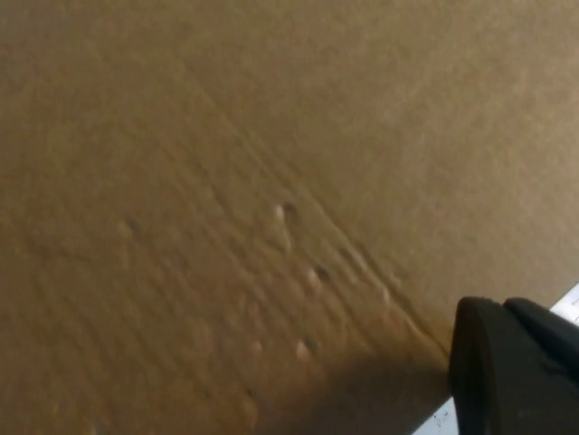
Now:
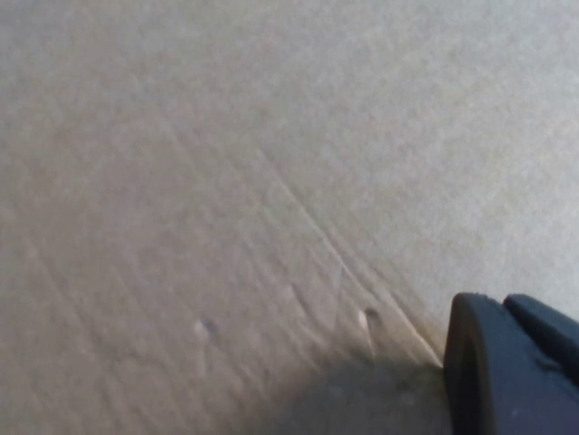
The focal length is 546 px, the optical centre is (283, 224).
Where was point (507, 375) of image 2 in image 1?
on the gripper
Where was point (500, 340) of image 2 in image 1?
on the gripper
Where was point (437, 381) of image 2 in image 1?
moved
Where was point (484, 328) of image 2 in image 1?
on the gripper
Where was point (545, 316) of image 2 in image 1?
on the gripper
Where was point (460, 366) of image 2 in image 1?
on the gripper
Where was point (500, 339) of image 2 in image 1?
on the gripper
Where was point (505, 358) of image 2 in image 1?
on the gripper
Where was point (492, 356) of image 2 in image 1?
on the gripper
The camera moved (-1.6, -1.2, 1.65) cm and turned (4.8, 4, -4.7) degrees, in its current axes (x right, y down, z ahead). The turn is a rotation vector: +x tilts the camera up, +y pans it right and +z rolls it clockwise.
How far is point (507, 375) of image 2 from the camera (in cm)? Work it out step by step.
Match in image 1: it moves with the camera, so can't triangulate
Depth ≈ 8.2 cm
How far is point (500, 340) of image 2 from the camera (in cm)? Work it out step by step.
Match in image 1: it moves with the camera, so can't triangulate
Depth ≈ 9.4 cm
